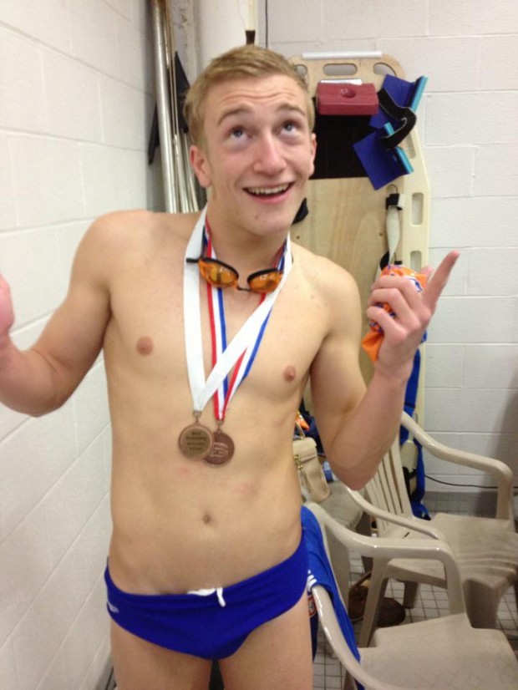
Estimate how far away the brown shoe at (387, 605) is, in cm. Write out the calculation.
Edges: (347, 609), (405, 609)
Real span parallel to the image plane ~ 21.9 cm
Apparent span = 405 - 347 = 58 px
Focal length ~ 600 px
Distance = focal length * real span / apparent span = 600 * 21.9 / 58 = 226.6 cm
